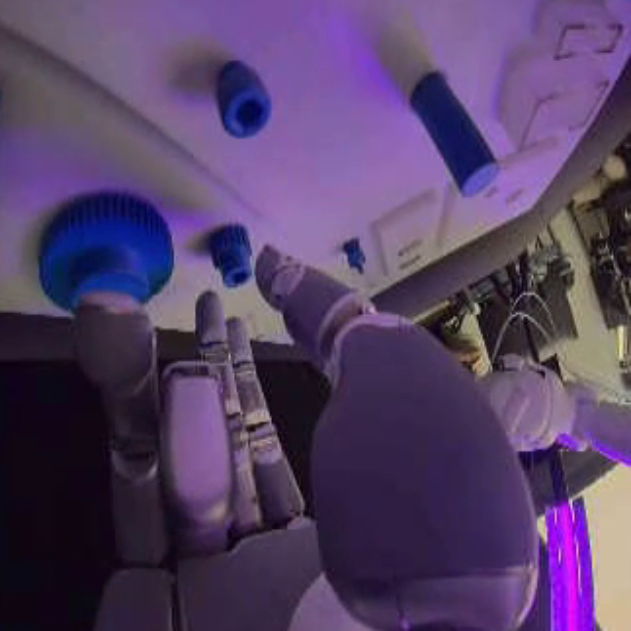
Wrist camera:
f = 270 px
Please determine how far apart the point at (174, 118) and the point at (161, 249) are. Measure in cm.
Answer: around 5cm
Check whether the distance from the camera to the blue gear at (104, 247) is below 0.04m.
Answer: no
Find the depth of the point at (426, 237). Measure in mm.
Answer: around 249mm
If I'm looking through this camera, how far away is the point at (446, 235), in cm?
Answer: around 26cm
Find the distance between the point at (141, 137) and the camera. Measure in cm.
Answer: around 8cm
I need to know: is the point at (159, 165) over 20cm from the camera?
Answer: no
